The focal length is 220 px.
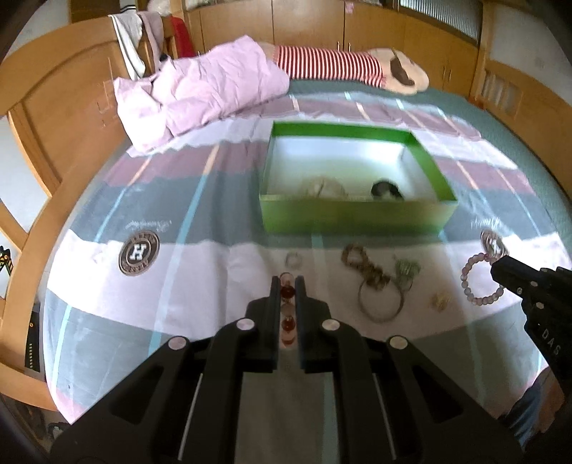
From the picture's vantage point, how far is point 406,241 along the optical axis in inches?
11.30

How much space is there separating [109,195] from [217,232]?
0.319 metres

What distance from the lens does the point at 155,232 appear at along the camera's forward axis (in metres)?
0.311

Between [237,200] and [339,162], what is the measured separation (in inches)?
8.08

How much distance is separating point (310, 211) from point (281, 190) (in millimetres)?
107

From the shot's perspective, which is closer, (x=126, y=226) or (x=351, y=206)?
(x=351, y=206)

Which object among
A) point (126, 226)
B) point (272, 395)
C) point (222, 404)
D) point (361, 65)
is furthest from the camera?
point (361, 65)

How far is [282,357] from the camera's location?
0.663ft

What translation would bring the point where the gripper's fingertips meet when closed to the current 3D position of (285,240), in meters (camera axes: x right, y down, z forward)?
(-0.001, -0.016, 0.166)

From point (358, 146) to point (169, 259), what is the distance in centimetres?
38.8

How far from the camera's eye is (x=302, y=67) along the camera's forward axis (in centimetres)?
80.1

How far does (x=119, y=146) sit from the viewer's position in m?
0.481

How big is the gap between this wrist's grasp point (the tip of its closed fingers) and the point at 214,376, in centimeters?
8.2

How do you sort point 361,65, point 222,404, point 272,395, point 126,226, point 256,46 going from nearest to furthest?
point 222,404, point 272,395, point 126,226, point 256,46, point 361,65

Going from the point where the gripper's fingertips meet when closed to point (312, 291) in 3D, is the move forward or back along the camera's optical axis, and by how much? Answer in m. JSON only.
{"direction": "forward", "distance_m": 0.120}

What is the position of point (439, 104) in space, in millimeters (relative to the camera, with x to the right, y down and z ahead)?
(744, -596, 749)

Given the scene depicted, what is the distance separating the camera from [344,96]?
0.652 meters

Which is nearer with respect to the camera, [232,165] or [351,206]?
[351,206]

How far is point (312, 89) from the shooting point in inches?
28.81

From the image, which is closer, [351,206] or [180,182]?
[351,206]

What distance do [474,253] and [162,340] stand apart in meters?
0.473

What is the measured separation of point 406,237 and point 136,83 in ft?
2.609

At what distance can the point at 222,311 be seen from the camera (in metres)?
0.235

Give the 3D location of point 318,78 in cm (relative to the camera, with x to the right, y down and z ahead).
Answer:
(15.0, -68.4, 84.3)

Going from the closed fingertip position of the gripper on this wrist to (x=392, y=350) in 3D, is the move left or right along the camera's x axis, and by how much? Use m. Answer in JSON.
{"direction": "right", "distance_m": 0.038}

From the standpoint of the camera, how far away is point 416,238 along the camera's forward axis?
11.37 inches

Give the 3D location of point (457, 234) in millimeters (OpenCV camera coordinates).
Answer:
(289, 14, 288)
